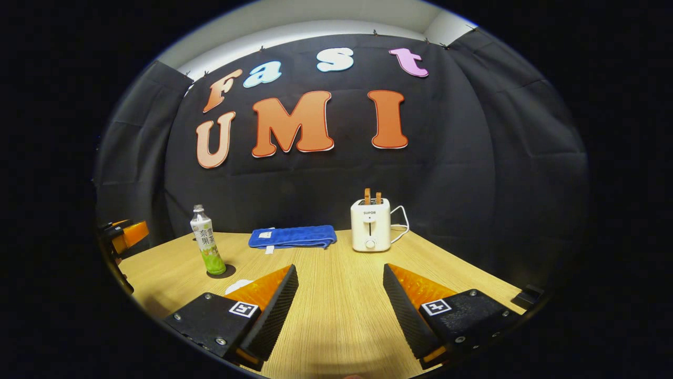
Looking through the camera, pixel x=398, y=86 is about 0.619 metres away.
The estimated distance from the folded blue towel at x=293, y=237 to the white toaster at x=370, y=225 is 0.323 metres.
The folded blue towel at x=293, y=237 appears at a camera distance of 0.625 metres.
